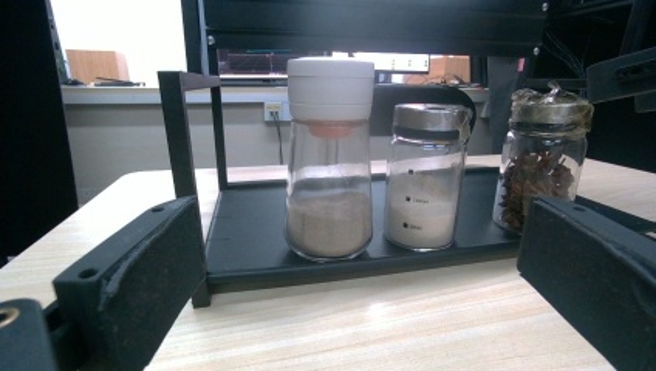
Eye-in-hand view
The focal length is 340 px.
### From where this photo was taken, how far away is the spot at pixel <556, 288>? Report lengths in centimetres.
Approximately 8.1 cm.

### Identify the one closer to the camera: the spot at pixel <305, 238> or the spot at pixel <567, 54>.
The spot at pixel <305, 238>, by the look of it.

### What's the depth of the spot at pixel <534, 303> in this frame? Report lengths in centimetres.
Roughly 25.1 cm.

### what is distance between the spot at pixel <485, 98> and the spot at pixel <556, 288>
Report lengths in centimetres.
approx 208.8 cm

### Is the separation between the spot at pixel <573, 22> and the camera under 94 cm?
Nope

